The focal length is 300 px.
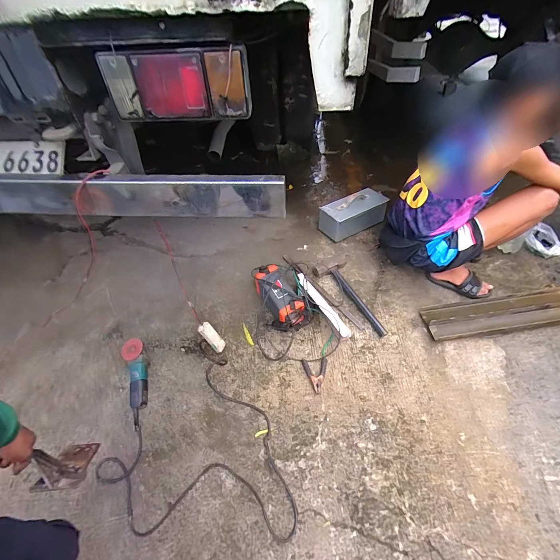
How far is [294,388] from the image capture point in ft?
4.029

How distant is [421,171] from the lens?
123.2 cm

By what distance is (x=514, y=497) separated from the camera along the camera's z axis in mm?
983

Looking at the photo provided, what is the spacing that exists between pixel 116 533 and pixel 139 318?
824mm

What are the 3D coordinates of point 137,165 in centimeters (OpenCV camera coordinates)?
(-47.7, -38.5, 101.0)

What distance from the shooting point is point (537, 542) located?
0.915 metres

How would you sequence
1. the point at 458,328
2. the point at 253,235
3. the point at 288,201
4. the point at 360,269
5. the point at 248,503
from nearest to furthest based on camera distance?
the point at 248,503
the point at 458,328
the point at 360,269
the point at 253,235
the point at 288,201

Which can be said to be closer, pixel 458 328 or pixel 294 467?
pixel 294 467

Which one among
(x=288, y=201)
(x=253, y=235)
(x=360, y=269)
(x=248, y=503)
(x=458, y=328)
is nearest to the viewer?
(x=248, y=503)

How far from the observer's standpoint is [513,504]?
0.973 meters

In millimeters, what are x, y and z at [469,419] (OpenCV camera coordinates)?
(708, 521, 1128)

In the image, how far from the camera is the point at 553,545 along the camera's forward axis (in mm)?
912

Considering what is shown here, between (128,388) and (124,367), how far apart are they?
0.107m

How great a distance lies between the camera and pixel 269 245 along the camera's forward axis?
1709mm

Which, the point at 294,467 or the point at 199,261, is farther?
the point at 199,261

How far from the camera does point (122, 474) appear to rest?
44.26 inches

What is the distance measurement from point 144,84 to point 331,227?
1143 millimetres

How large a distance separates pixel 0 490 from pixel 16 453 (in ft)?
3.063

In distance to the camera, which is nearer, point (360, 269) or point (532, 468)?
point (532, 468)

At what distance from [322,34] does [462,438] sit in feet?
4.294

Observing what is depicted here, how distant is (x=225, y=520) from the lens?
3.312 feet

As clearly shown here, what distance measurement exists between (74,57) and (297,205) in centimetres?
144.3

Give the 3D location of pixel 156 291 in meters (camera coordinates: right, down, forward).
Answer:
(-0.638, 0.061, 1.556)
